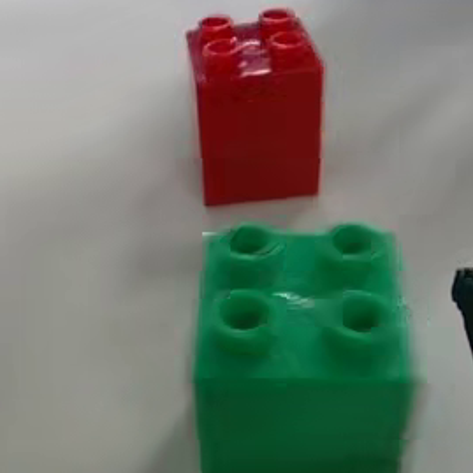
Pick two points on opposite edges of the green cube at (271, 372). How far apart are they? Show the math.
True size ≈ 3.1 cm
Edge pixels: (194, 372), (410, 372)
Size in pixels = 410 - 194 = 216 px
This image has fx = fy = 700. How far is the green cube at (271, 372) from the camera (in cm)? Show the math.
Distance from the camera = focal length · true size / size in pixels = 700 · 3.1 / 216 = 10.0 cm
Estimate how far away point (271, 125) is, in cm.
18.2
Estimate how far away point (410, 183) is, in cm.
19.5
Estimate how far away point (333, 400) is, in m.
0.102
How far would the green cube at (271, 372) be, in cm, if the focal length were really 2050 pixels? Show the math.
Distance from the camera = focal length · true size / size in pixels = 2050 · 3.1 / 216 = 29.4 cm
